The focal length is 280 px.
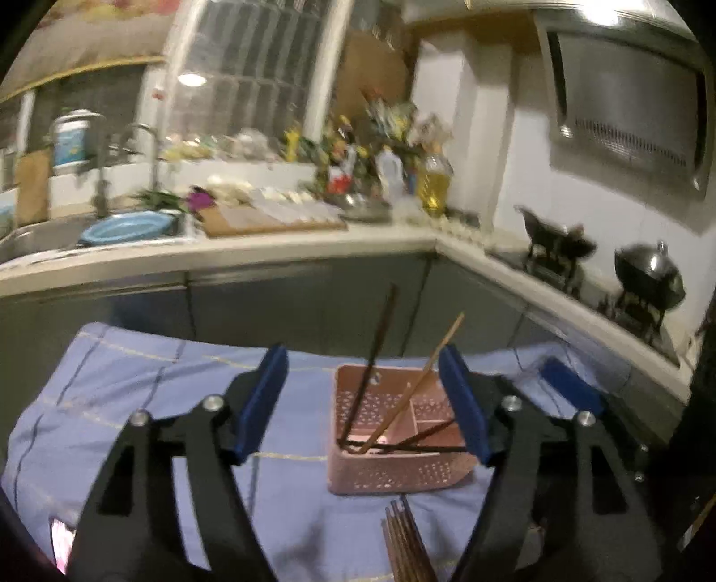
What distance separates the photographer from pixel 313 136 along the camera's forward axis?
43.08 inches

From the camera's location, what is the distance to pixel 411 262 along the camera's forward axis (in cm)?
88.0

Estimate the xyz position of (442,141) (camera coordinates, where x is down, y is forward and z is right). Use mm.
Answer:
(-638, 1089, 361)

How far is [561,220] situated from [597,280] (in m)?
0.304

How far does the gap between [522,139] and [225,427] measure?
1.432m

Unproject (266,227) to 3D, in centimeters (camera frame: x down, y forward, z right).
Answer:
(-13.3, 62.1, -22.8)

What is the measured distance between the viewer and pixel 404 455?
0.193 meters

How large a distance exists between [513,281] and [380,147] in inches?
29.64

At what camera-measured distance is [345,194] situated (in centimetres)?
101.8

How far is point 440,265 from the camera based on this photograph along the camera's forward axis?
90.6 cm

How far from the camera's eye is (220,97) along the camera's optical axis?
896mm

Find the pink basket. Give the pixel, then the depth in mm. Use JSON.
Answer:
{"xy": [389, 469], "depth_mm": 204}

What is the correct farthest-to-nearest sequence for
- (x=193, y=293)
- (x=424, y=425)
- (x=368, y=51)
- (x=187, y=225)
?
(x=368, y=51)
(x=187, y=225)
(x=193, y=293)
(x=424, y=425)

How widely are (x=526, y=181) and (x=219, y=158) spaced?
1311 mm

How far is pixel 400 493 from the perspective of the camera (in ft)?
0.786

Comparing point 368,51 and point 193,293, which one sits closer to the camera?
point 193,293

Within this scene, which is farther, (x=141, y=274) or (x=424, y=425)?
(x=141, y=274)

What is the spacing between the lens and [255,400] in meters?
0.082
